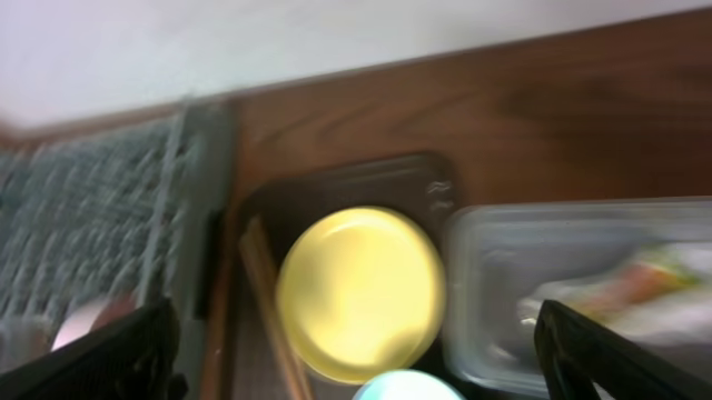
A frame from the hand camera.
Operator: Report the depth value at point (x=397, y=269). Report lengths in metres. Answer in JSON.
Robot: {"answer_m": 0.404}
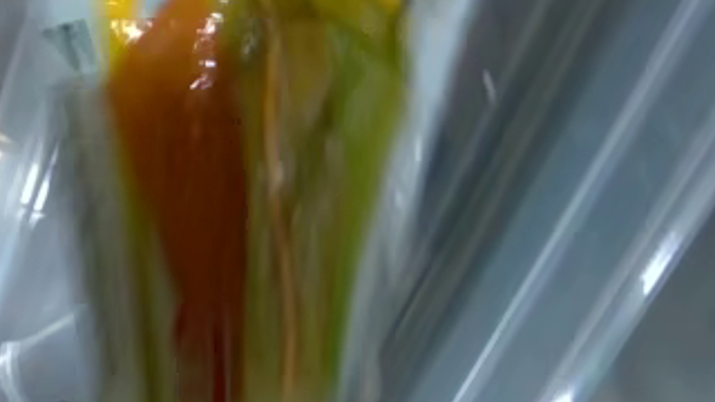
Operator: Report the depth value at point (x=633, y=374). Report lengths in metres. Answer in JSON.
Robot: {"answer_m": 0.222}
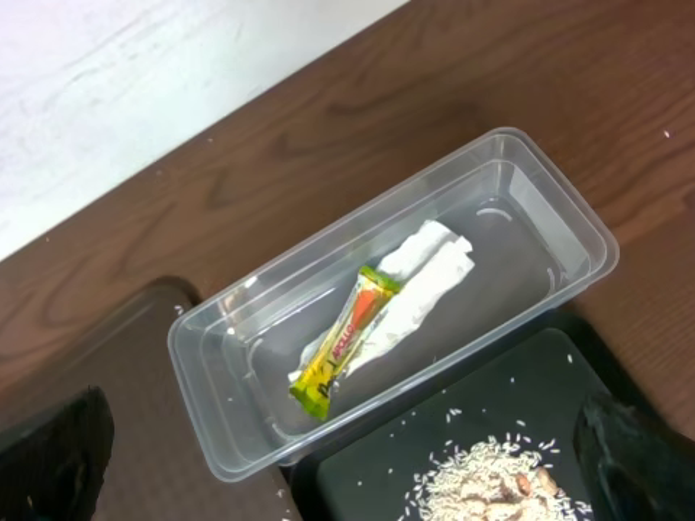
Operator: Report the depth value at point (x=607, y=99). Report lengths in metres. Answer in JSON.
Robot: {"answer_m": 0.448}
